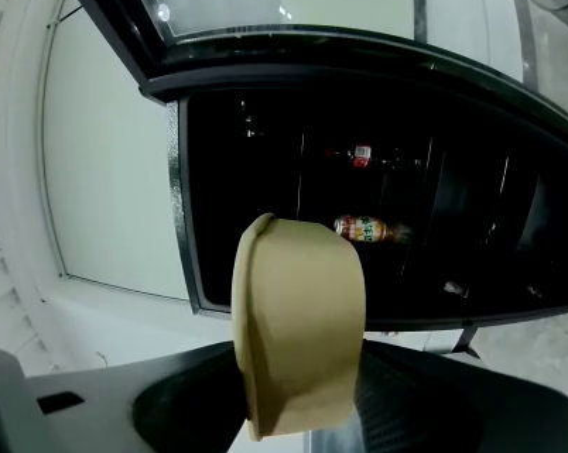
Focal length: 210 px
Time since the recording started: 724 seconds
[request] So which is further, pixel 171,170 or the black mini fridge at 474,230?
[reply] black mini fridge at 474,230
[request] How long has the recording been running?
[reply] 724 seconds
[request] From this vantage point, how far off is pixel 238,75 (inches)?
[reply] 7.4
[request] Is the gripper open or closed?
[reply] It is partly closed, with its dark fingers on either side of an object.
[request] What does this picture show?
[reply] A sideways view shows a gripper with a beige cup-like container in front of a dark, black-framed cabinet with a few bottles inside.
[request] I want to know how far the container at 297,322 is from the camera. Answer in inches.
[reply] 3.0
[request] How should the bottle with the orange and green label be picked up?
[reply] Grip it gently around the middle and keep it steady so it doesn't knock into anything nearby.
